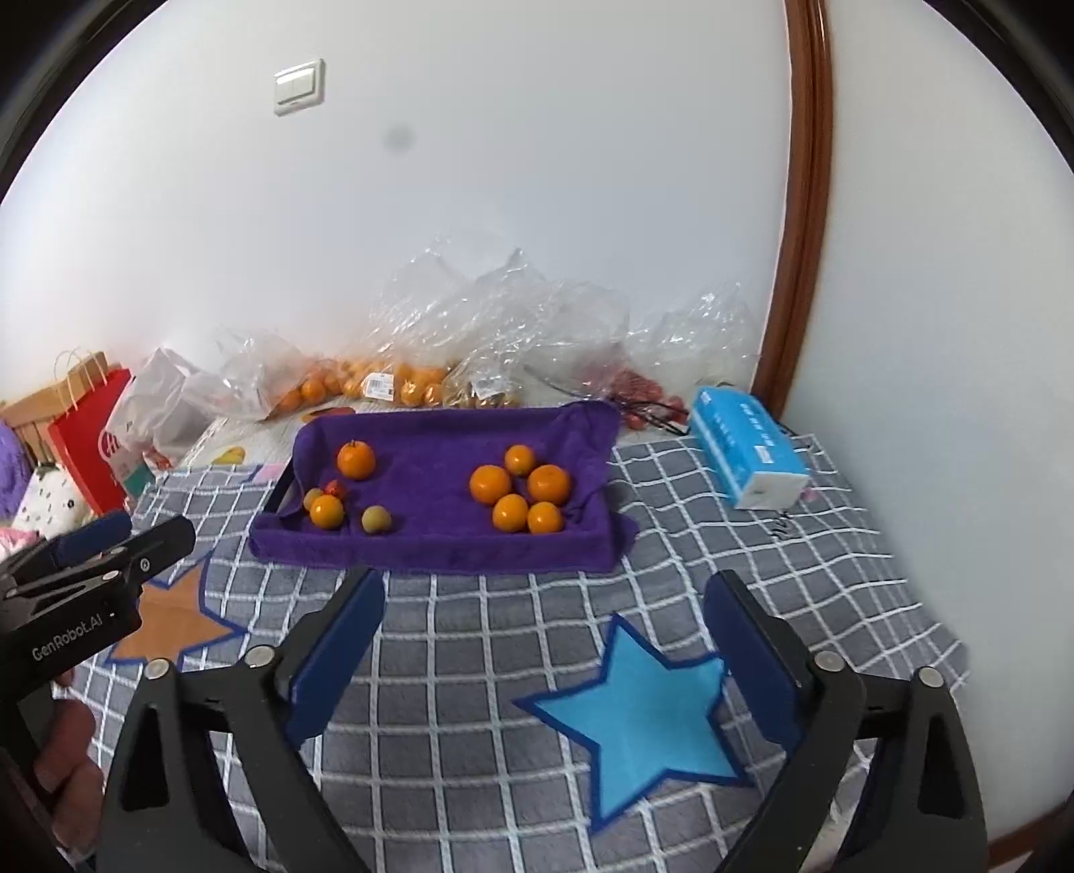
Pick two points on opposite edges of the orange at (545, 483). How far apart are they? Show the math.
Actual size ≈ 4.1 cm
Edge pixels: (528, 481), (570, 486)
Size in pixels = √((570 - 528)² + (486 - 481)²) = 42 px
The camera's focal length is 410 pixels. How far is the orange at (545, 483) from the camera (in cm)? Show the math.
Depth = focal length · actual size / size in pixels = 410 · 4.1 / 42 = 40.0 cm
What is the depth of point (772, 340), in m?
0.625
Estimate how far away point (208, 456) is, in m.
0.447
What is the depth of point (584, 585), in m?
0.336
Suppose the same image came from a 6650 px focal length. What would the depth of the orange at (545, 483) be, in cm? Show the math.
Depth = focal length · actual size / size in pixels = 6650 · 4.1 / 42 = 649.2 cm
